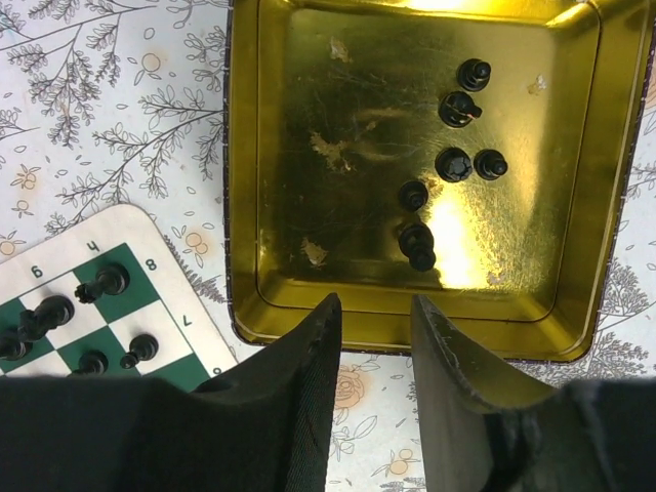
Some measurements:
(1) Exercise: find the lateral displacement from the fingertips to the gold tin near (249, 205). Answer in a sentence.
Solution: Lining my fingers up with the gold tin near (249, 205) takes a sideways move of 6.3 cm to the left.
(2) How far in front of the tool tip does the gold tin near (249, 205) sit along the tool axis, ignoring sideways offset? Answer in a sentence.
Solution: The forward distance from the fingertips along the tool axis to the gold tin near (249, 205) is 7.5 cm.
